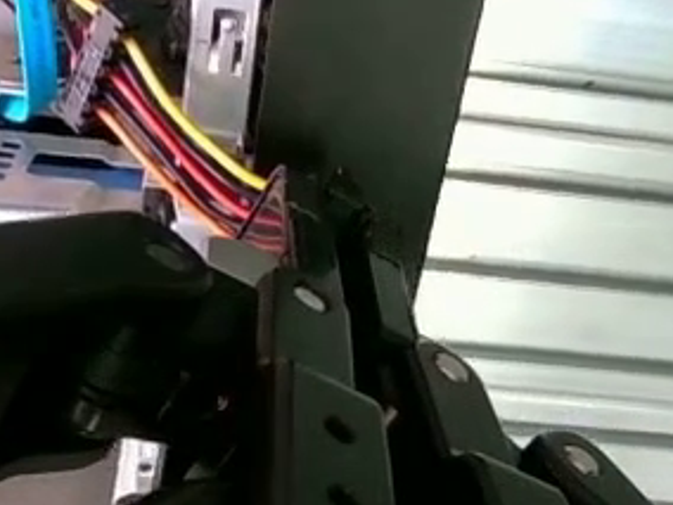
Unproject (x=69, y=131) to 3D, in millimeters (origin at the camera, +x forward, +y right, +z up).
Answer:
(251, -72, 33)

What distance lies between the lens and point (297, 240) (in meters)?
0.136

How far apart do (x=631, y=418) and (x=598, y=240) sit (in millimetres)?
97

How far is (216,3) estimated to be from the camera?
0.163 metres

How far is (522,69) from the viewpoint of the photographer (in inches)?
14.05

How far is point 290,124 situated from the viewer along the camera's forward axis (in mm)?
171

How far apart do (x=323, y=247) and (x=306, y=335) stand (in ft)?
0.088

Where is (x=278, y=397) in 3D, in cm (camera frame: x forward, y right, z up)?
(9.4, -0.6, -1.5)

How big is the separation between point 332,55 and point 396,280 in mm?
44

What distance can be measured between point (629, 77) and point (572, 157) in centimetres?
3.6

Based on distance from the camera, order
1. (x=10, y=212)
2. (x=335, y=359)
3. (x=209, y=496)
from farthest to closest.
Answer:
(x=10, y=212) → (x=335, y=359) → (x=209, y=496)

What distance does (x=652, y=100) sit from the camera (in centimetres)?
36.8

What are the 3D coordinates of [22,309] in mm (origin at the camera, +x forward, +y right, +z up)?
(92, -32, -6)

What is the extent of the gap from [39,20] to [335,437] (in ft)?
0.514

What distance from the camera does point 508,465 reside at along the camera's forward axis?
11.4cm

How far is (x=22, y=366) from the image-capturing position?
0.318ft

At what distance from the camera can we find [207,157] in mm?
168

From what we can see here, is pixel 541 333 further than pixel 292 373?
Yes

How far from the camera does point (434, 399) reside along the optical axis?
0.119 meters

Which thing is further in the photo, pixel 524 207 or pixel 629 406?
pixel 629 406

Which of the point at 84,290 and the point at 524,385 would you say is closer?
the point at 84,290

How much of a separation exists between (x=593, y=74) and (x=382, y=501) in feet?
0.989

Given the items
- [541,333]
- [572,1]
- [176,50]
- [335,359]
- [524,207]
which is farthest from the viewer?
[541,333]
